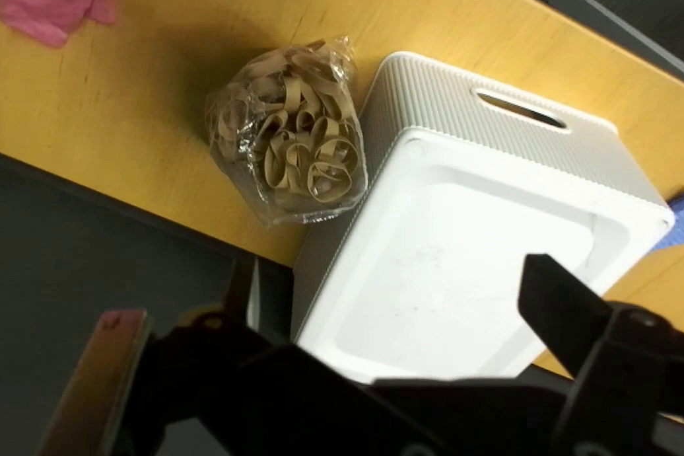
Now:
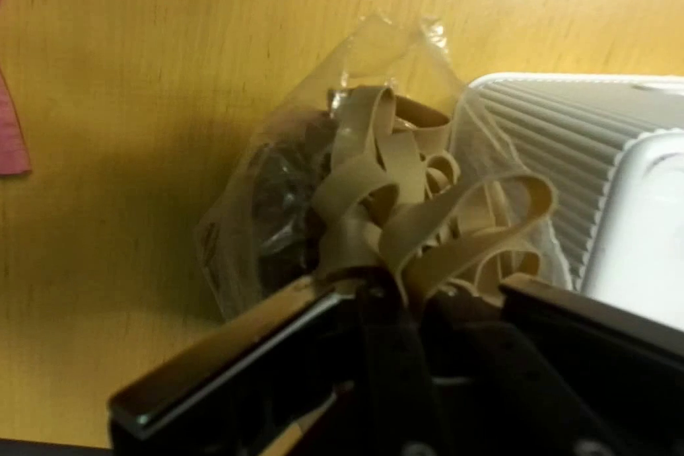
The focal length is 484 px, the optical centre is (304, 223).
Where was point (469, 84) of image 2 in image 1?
[391, 53]
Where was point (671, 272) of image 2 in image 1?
[412, 188]
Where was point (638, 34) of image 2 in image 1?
[497, 54]
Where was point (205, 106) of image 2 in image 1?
[231, 16]
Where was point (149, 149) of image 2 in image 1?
[191, 31]
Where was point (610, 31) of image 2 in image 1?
[482, 47]
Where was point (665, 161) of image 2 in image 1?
[415, 140]
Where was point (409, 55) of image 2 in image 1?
[360, 24]
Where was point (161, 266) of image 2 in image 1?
[181, 104]
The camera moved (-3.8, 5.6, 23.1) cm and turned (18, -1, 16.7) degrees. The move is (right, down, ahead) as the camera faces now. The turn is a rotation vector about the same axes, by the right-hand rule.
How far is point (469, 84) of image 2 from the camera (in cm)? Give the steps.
In image 1: (391, 53)
Lens distortion: small
Without the rotation = (391, 53) rotated by (-18, 1, -16.7) degrees = (366, 192)
Disparity in y = 192 - 84 = 108 px
Pixels from centre = 192 - 223 = -31 px
Depth = (focal length · move down - pixels from centre · move ahead) / disparity = (484 · 5.6 - (-31) · 23.1) / 108 = (2710.4 - (-716.1)) / 108 = 3426.5 / 108 = 31.7 cm
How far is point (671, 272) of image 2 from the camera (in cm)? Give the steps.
In image 1: (412, 188)
Lens distortion: small
Without the rotation = (412, 188) rotated by (-18, 1, -16.7) degrees = (430, 308)
Disparity in x = 430 - 671 = -241 px
Pixels from centre = 430 - 304 = 126 px
Depth = (focal length · move right - pixels from centre · move ahead) / disparity = (484 · (-3.8) - 126 · 23.1) / (-241) = (-1839.2 - 2910.6) / (-241) = -4749.8 / (-241) = 19.7 cm
